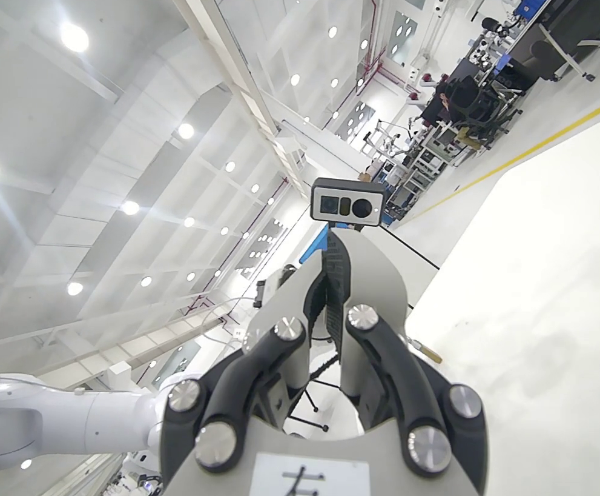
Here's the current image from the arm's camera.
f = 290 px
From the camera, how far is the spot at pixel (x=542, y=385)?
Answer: 0.22 metres
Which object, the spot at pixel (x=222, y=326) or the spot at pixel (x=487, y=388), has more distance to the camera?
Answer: the spot at pixel (x=222, y=326)
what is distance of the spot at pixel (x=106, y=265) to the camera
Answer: 4.31 metres
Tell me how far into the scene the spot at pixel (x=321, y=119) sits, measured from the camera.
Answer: 6.49 metres
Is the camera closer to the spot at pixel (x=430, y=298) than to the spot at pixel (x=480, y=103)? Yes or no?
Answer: yes
